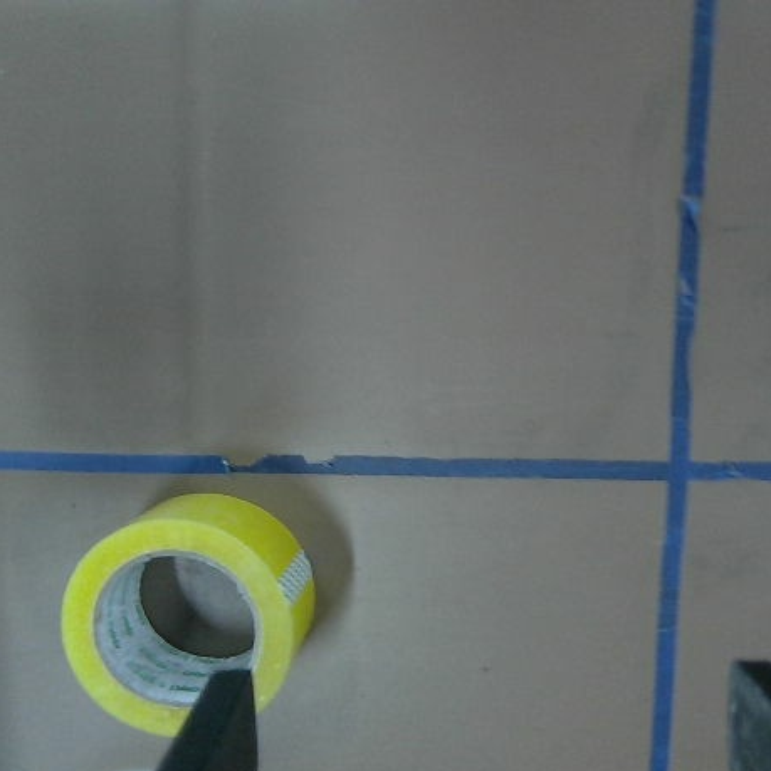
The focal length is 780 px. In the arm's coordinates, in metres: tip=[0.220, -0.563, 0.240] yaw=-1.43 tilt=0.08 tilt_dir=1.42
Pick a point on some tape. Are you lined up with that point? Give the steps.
Tape: pixel (146, 681)
Spot straight below the gripper: (489, 484)
Offset right in the image ≈ -0.174 m
Offset up in the image ≈ -0.095 m
Image right, in the arm's axes = (cos(yaw), sin(yaw)) = (cos(-1.43), sin(-1.43)) = (0.140, -0.990)
Image up, in the arm's axes = (-sin(yaw), cos(yaw)) = (0.990, 0.140)
Move = offset right · image right + offset up · image up = -0.174 · (0.140, -0.990) + (-0.095) · (0.990, 0.140) = (-0.118, 0.159) m
New position = tip + move = (0.220, -0.563) + (-0.118, 0.159) = (0.102, -0.404) m
Length of the move = √((-0.118)² + 0.159²) = 0.198 m
Lined up (within 0.02 m)? 0.198 ≥ 0.02, so no
